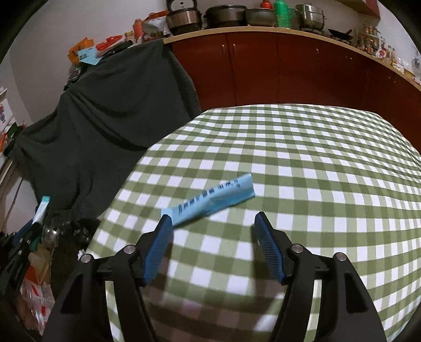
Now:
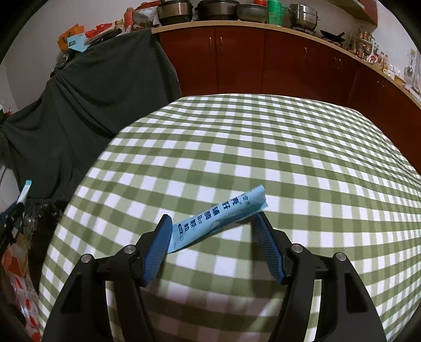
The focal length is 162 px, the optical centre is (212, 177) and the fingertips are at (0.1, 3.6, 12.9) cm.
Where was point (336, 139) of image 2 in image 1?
[351, 145]
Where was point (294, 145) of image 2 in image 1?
[308, 157]
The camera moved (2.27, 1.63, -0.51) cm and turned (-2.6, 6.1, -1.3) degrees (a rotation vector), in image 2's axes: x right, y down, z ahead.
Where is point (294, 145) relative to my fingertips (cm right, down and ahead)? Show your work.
Same point in image 1: (308, 157)
Lens distortion: too large to triangulate
Depth by eye ≈ 17.1 cm
Right of the camera ≈ 9.6 cm
Down from the camera ≈ -3.7 cm
From the fingertips = (right, down, depth) - fingertips = (9.6, -3.7, 17.1) - (0.1, 3.6, 12.9) = (9.5, -7.3, 4.2) cm
Would the fingertips close on that exact spot? no
